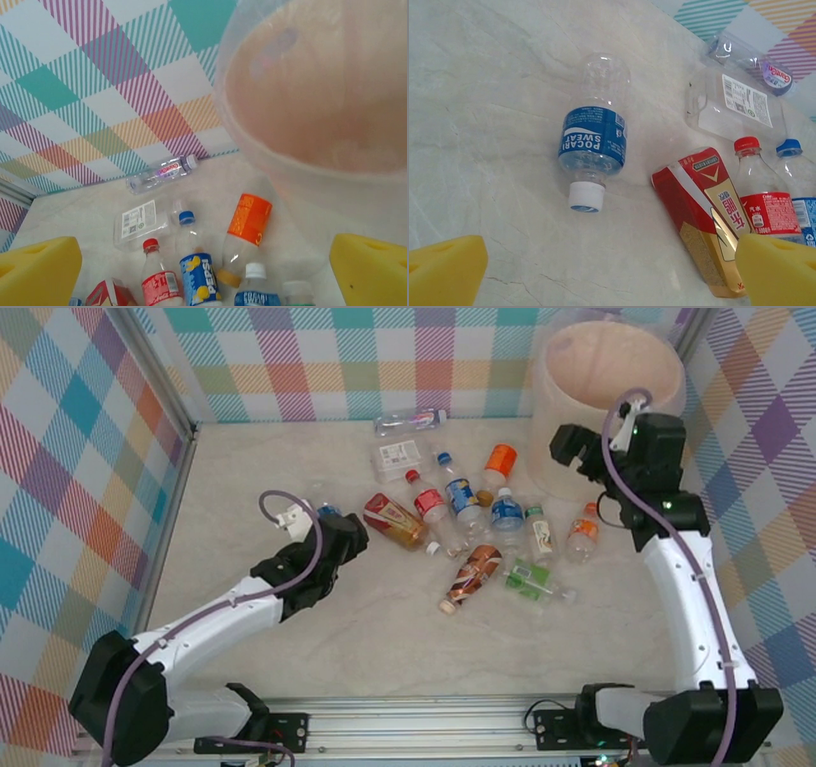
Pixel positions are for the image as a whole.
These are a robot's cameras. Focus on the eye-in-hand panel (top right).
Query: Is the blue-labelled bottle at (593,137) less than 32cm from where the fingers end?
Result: yes
